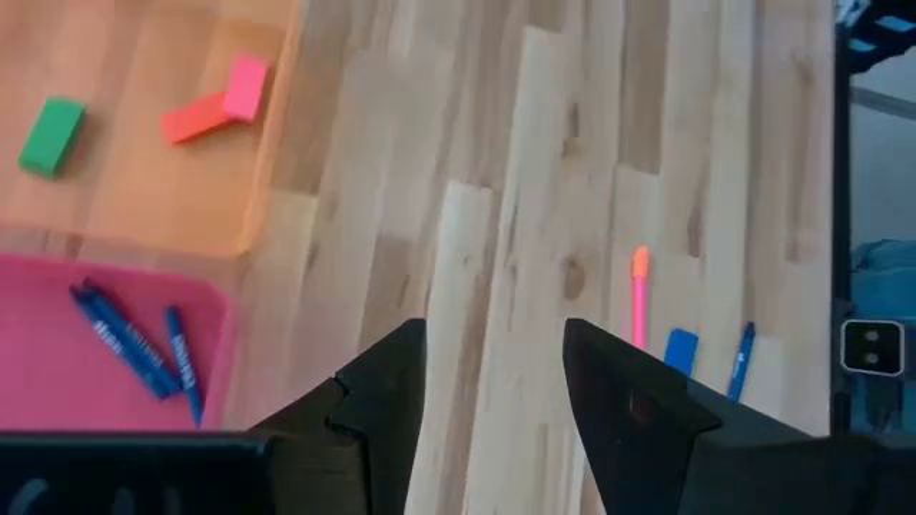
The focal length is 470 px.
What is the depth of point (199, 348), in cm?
29.1
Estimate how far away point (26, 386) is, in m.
0.269
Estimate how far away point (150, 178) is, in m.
0.296
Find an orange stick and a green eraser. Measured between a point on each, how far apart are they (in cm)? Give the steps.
Orange stick: pixel (195, 118), depth ≈ 30.0 cm
Green eraser: pixel (53, 136), depth ≈ 27.9 cm
Offset across the image ≈ 7.7 cm
Depth offset = 30.0 − 27.9 = 2.1 cm
Total distance = √(offset across the image² + depth offset²) = √(7.7² + 2.1²) = 8.0 cm
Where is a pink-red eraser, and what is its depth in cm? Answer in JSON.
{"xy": [245, 87], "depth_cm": 30.6}
